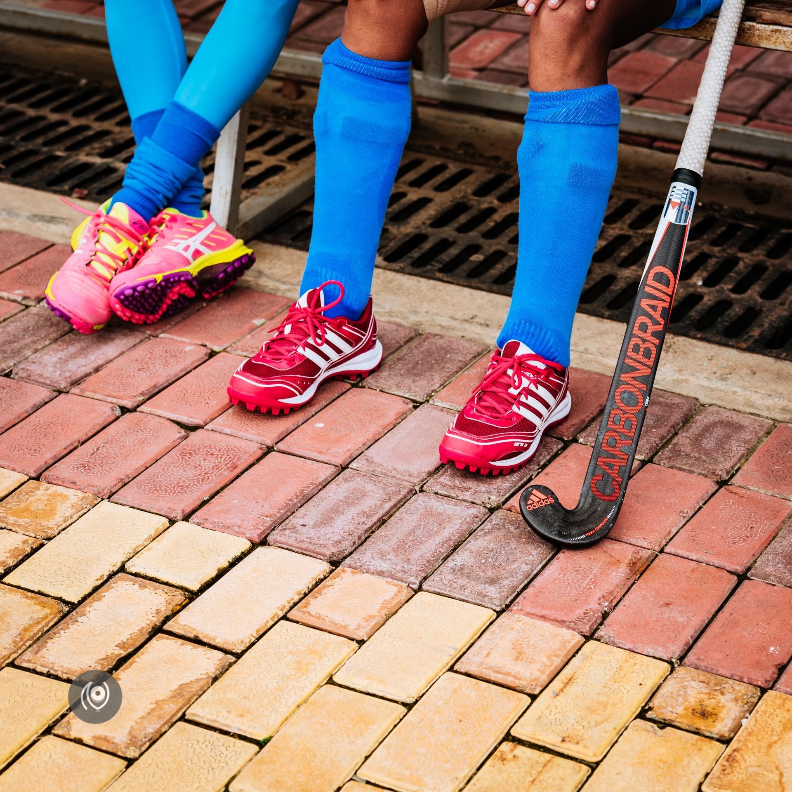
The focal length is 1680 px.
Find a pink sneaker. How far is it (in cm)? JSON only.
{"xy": [178, 267], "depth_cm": 247.6}
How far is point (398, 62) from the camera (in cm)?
226.5
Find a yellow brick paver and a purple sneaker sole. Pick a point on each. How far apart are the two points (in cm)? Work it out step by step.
Yellow brick paver: pixel (149, 695), depth ~ 183.4 cm
Purple sneaker sole: pixel (175, 291), depth ~ 248.1 cm
Difference in the image plane ~ 48.4 cm
Depth difference = 248.1 - 183.4 = 64.7 cm
Distance = sqrt(difference in the image plane**2 + depth difference**2) = sqrt(48.4**2 + 64.7**2) = 80.8 cm
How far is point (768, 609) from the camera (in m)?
1.94
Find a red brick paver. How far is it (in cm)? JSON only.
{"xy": [189, 474], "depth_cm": 215.4}
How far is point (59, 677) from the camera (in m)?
1.86
